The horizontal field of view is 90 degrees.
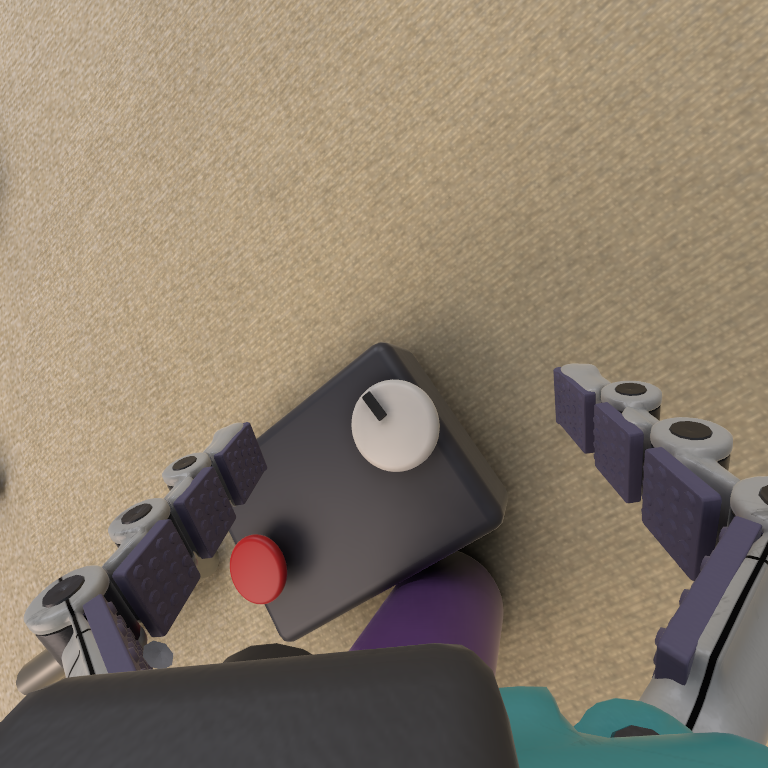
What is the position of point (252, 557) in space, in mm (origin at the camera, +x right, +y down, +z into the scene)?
(-70, 92, 202)

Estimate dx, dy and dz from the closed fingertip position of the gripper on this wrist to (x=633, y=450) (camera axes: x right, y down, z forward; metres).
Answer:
(0.056, 0.002, -0.054)

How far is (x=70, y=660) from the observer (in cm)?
7.5

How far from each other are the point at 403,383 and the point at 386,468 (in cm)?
3.9

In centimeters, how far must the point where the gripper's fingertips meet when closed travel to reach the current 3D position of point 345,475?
6.8

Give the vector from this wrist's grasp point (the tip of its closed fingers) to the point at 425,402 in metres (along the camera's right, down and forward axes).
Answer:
(0.012, -0.006, 0.017)

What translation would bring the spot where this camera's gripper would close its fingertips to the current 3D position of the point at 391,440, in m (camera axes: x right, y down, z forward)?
(-0.003, 0.011, 0.022)

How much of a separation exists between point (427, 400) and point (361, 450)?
39 millimetres

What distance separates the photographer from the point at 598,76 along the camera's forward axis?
8.15 inches

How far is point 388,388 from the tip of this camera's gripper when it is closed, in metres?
0.03

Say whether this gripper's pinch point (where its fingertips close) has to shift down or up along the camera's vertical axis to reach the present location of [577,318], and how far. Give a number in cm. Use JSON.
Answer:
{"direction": "up", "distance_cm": 5.0}

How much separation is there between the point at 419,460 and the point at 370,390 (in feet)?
0.13

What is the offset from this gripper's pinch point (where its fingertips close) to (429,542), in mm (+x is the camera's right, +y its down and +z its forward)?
(16, 62, 35)

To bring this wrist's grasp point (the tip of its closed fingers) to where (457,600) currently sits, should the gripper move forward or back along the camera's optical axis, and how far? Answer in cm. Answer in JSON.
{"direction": "forward", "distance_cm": 2.7}

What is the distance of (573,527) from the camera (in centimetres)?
20.6

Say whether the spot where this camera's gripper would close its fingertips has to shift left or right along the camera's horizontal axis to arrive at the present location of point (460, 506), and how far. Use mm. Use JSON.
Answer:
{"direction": "right", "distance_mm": 30}

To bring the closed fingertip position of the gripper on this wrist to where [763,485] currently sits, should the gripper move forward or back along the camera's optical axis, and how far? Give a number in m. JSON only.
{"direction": "back", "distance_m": 0.079}

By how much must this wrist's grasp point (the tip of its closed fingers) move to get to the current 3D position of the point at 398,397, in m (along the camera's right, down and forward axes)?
(0.000, -0.008, 0.021)

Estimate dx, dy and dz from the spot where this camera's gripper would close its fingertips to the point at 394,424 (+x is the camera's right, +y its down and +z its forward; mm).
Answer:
(-1, 4, 22)

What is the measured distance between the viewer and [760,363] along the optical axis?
179 millimetres
